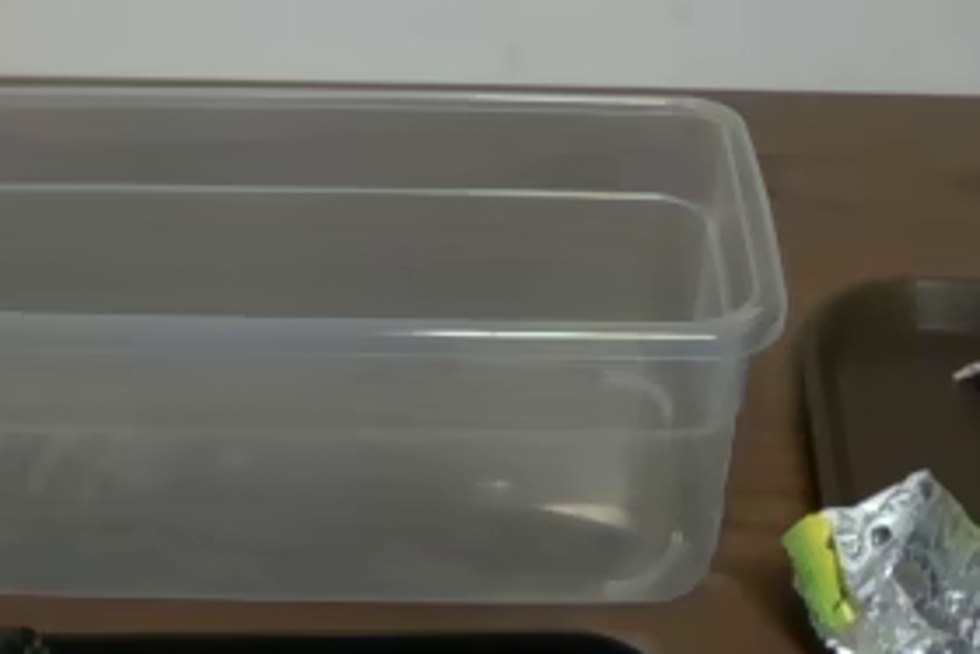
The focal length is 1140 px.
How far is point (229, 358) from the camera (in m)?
0.26
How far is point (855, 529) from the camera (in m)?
0.30
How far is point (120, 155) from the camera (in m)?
0.37
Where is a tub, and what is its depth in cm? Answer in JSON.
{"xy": [162, 333], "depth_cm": 25.9}
